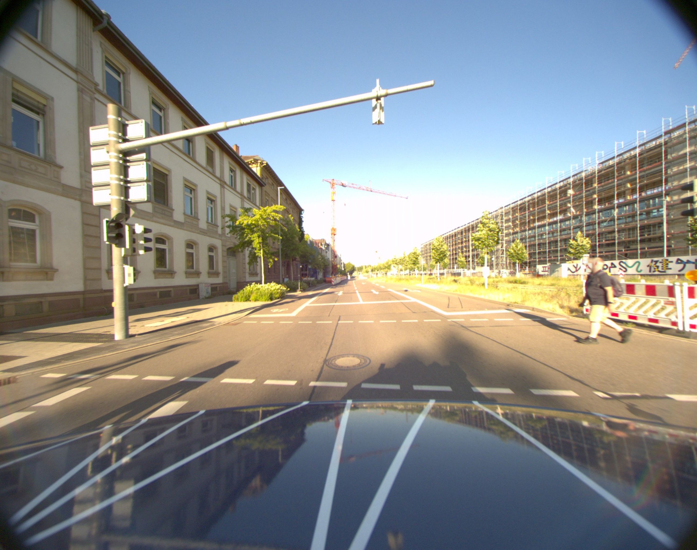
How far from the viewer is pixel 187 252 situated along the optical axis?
15.7 m

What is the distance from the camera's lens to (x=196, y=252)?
1637 cm

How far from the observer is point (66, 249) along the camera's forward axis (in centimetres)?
876

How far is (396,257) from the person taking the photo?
56886 mm

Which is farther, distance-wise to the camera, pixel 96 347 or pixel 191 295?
pixel 191 295

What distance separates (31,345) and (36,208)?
4.75 meters

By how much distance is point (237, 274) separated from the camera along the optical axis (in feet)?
74.9

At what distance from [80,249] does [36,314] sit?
2582 mm

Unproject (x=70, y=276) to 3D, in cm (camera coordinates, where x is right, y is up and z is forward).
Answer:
(-1016, 5, 891)

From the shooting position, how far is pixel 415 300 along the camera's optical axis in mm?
13849

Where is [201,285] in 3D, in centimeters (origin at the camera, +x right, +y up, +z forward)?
(-987, -50, 1628)

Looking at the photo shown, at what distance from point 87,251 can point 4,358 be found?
5.37m

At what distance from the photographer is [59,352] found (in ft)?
19.3

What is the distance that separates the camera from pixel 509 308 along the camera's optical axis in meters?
9.92

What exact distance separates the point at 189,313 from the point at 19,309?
4627 millimetres

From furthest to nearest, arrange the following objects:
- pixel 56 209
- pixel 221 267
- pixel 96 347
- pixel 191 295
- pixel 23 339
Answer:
1. pixel 221 267
2. pixel 191 295
3. pixel 56 209
4. pixel 23 339
5. pixel 96 347

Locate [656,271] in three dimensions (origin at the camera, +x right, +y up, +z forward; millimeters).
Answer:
(38460, 801, 30705)

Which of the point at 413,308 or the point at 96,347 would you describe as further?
the point at 413,308

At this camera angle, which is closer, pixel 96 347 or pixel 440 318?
pixel 96 347

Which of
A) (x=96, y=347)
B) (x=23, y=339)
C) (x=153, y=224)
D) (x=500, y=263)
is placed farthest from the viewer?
(x=500, y=263)

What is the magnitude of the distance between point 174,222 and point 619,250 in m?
62.2

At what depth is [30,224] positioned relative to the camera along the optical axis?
798cm

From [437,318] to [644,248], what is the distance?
5081 cm
